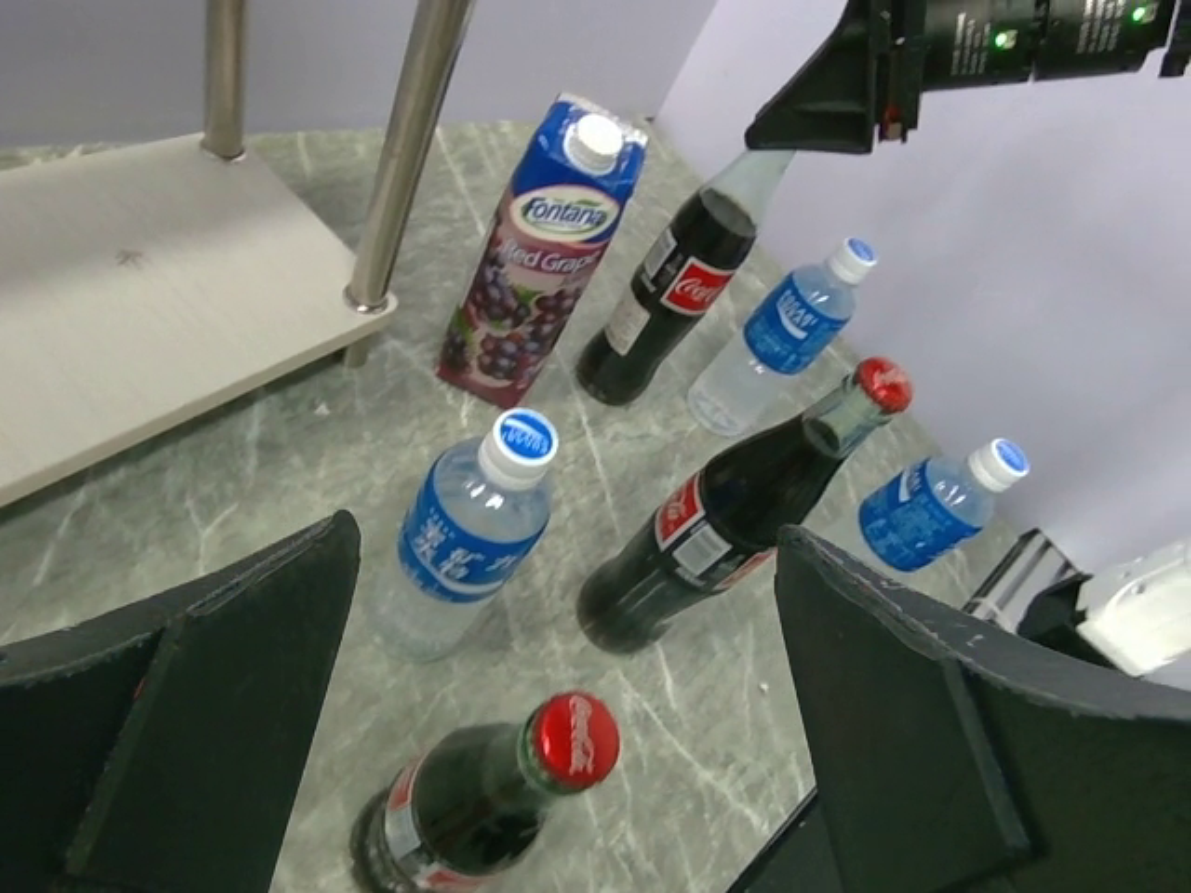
<question>A robot ignoring depth compares the image sizes of the cola bottle seen at (713, 531) and the Pocari Sweat bottle seen at (808, 307). Would it overestimate or underestimate the true size of the cola bottle seen at (713, 531) relative to the Pocari Sweat bottle seen at (808, 307)?</question>
<answer>overestimate</answer>
<question>When painting this scene from back to front, would the Pocari Sweat bottle seen at (808, 307) be painted before the cola bottle seen at (713, 531)?</question>
<answer>yes</answer>
<question>Suppose the Pocari Sweat bottle seen at (808, 307) gets nudged to the left in the picture; would it end up more centred?</question>
<answer>yes</answer>
<question>Which is nearer to bumping into the top border of the picture: the cola bottle seen at (713, 531) or the Pocari Sweat bottle seen at (808, 307)?</question>
<answer>the Pocari Sweat bottle</answer>
